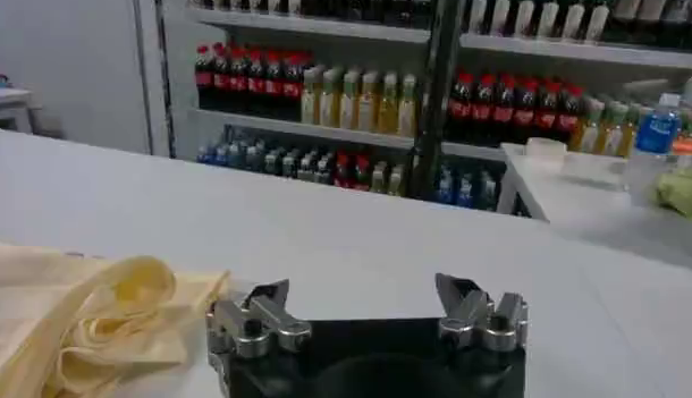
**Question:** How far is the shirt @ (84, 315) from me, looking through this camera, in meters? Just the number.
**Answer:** 0.254

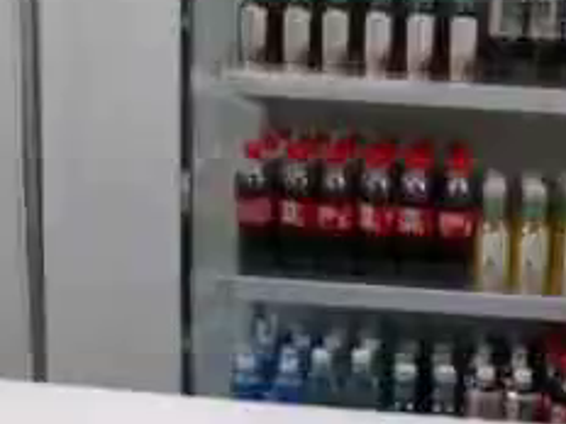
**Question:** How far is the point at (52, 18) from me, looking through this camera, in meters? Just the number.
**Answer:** 2.139

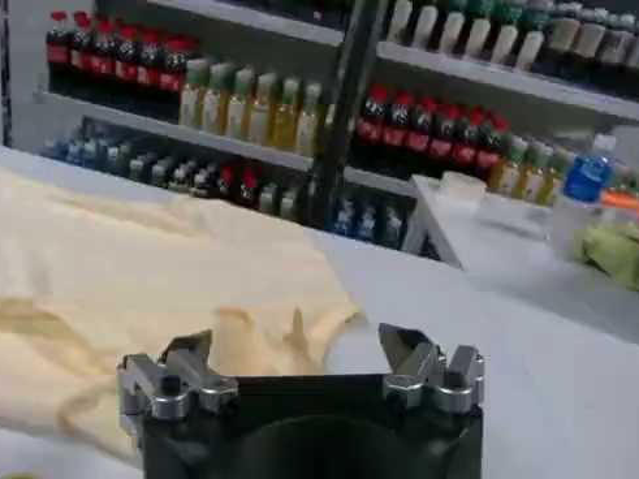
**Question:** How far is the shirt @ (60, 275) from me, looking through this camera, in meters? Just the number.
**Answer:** 0.347

